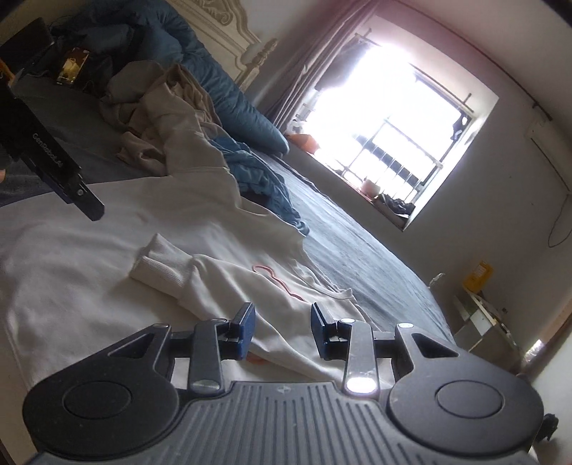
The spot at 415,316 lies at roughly 30 inches from the camera.
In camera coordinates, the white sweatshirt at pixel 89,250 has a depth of 9 inches.
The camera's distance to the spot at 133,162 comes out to 17 inches.
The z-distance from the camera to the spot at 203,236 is 15 inches.
